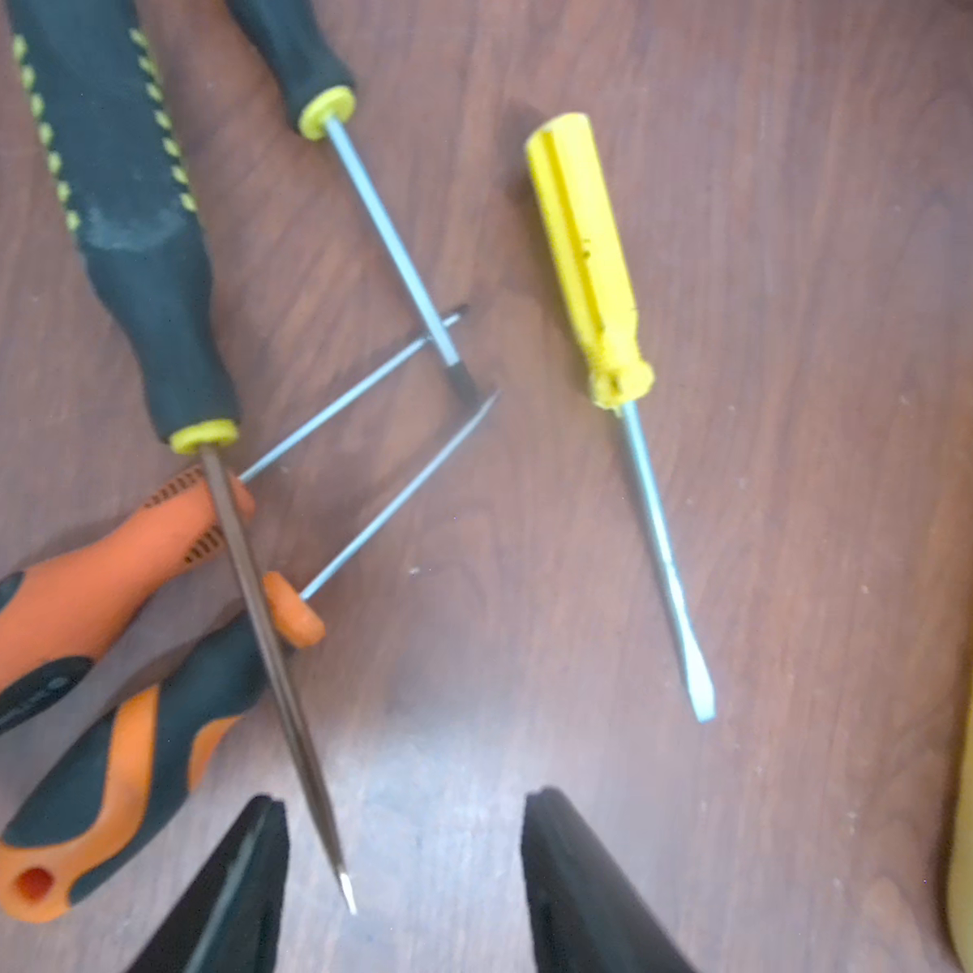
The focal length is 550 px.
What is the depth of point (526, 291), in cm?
15.0
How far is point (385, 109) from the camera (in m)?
0.142
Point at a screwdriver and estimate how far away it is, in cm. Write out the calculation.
Location: (560, 150)
Opposite edges: (553, 119), (707, 721)
Size in the image = √((707 − 553)² + (721 − 119)²) = 621 px
Actual size ≈ 16.1 cm
Depth = focal length × actual size / size in the image = 550 × 16.1 / 621 = 14.3 cm
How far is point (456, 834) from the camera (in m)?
0.147
